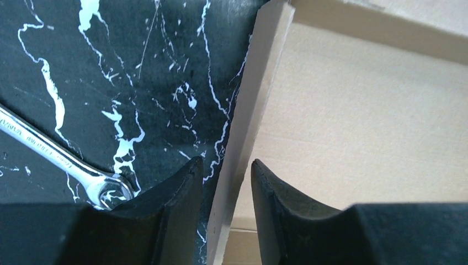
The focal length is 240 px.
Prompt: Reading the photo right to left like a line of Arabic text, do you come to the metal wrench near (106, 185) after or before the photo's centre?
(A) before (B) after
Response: B

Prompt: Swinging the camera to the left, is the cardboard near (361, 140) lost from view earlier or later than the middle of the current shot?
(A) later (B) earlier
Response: B

